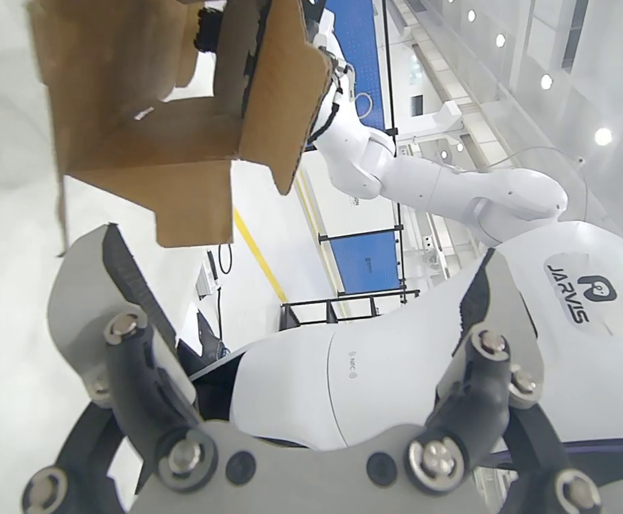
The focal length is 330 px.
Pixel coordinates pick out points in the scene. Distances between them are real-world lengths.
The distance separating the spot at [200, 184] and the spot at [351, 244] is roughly 398.5 cm.
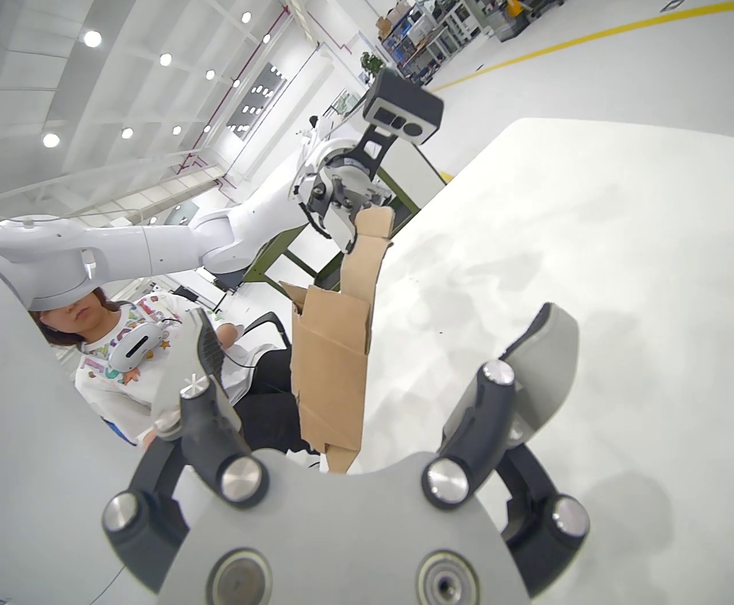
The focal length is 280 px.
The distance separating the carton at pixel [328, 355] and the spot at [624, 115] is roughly 143.5 cm.
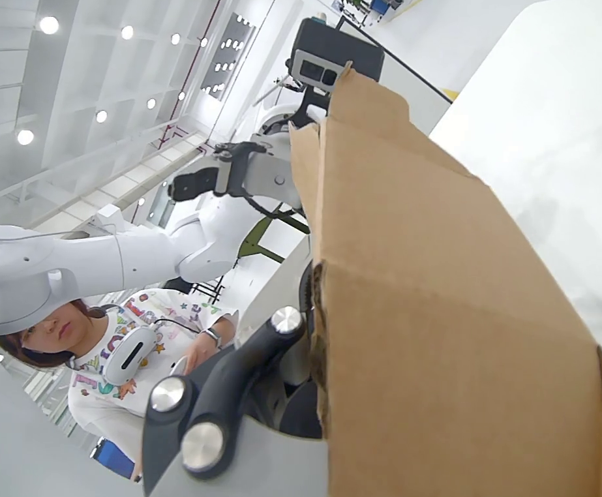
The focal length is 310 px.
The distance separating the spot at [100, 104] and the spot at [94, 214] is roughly 166.4 cm.
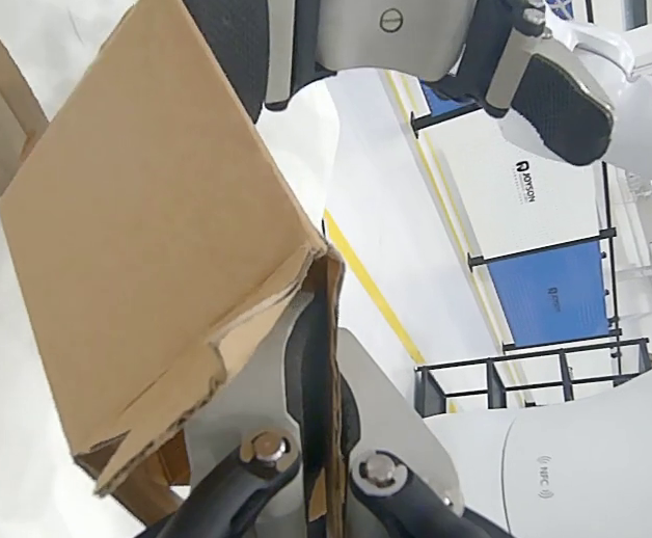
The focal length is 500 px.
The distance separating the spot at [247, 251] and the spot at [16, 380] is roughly 18.9 cm.
